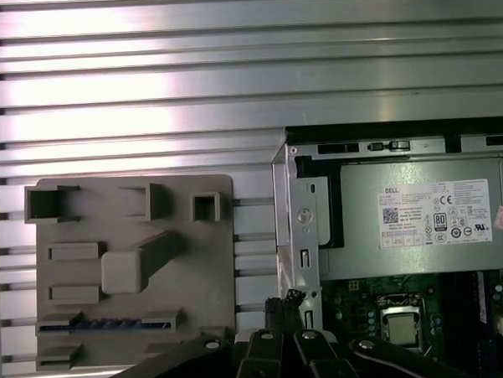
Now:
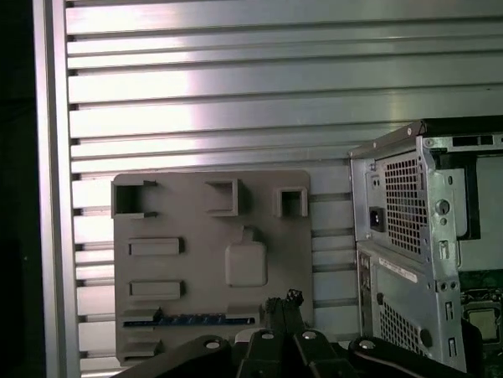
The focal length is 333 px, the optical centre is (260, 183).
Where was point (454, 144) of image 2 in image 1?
[320, 152]
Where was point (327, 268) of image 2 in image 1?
[250, 273]
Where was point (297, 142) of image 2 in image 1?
[220, 147]
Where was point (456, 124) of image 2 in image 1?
[322, 132]
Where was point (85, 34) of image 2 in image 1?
[12, 39]
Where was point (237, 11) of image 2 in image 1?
[161, 16]
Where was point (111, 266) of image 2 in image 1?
[34, 271]
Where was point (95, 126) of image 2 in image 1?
[20, 131]
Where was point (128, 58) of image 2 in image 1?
[53, 63]
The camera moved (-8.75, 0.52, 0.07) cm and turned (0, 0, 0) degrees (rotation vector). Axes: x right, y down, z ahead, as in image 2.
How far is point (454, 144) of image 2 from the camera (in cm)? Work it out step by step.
Same point in image 1: (320, 152)
Lens distortion: small
With the camera's turn undone = (320, 152) rotated by (0, 0, 0) degrees = (320, 152)
Shift in x = 320 - 454 = -134 px
Pixels from centre = 320 - 260 = 60 px
Depth = (focal length · move right - pixels from centre · move ahead) / shift = (333 · (-8.75) - 60 · 0.07) / (-134) = (-2913.75 - 4.2) / (-134) = -2917.95 / (-134) = 21.8 cm
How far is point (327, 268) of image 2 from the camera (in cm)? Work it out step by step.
Same point in image 1: (250, 273)
Lens distortion: small
With the camera's turn undone = (250, 273) rotated by (0, 0, 0) degrees = (250, 273)
Shift in x = 250 - 327 = -77 px
Pixels from centre = 250 - 260 = -10 px
Depth = (focal length · move right - pixels from centre · move ahead) / shift = (333 · (-8.75) - (-10) · 0.07) / (-77) = (-2913.75 - (-0.7)) / (-77) = -2913.05 / (-77) = 37.8 cm
